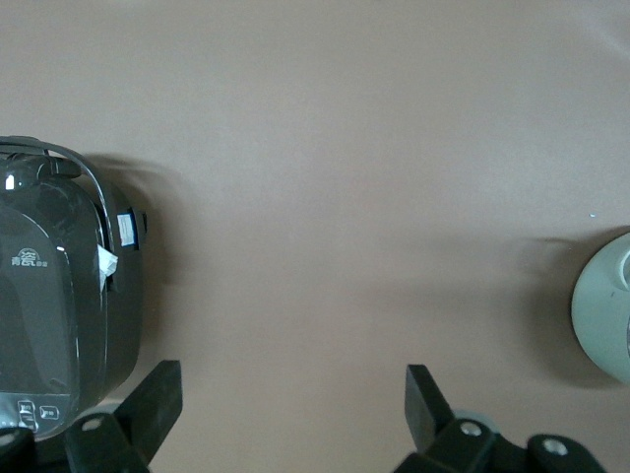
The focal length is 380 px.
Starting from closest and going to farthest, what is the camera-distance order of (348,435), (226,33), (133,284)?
(133,284) < (226,33) < (348,435)

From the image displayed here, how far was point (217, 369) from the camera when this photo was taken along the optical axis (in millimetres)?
654

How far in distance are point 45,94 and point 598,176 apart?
0.90 meters

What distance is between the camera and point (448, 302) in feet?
2.04

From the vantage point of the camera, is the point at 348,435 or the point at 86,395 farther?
the point at 348,435

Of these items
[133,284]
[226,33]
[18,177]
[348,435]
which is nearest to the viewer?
[18,177]

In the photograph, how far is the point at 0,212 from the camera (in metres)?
0.45

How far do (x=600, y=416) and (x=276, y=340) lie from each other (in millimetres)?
553

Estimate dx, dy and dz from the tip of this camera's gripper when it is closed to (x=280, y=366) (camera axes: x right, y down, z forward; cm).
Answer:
(-5.4, 15.0, 48.3)

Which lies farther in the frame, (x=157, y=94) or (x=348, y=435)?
(x=348, y=435)

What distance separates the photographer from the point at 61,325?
46.0cm

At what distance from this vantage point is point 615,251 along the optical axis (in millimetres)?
526

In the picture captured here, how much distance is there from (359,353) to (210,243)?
308 millimetres

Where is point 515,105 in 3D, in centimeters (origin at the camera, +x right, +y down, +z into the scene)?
(30.4, -20.8, 58.4)

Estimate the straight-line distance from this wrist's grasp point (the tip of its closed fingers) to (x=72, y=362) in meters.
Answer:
0.43

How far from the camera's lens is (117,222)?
0.51 m

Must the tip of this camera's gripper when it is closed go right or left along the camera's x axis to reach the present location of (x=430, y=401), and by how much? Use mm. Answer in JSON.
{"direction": "right", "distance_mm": 46}

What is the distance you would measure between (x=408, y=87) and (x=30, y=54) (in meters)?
0.61

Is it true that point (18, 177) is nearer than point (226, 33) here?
Yes

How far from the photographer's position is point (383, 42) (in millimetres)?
585

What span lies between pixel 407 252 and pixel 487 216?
13.9 centimetres

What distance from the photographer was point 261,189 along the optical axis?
0.62m

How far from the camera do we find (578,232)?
1.963 ft

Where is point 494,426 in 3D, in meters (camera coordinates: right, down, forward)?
(0.298, 0.313, 0.638)

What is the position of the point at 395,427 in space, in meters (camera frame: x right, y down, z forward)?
(0.132, 0.318, 0.647)

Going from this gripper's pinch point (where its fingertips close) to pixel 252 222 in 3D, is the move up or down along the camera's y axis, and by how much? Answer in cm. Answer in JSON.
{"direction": "up", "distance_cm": 9.2}

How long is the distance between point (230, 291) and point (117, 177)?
26.5 centimetres
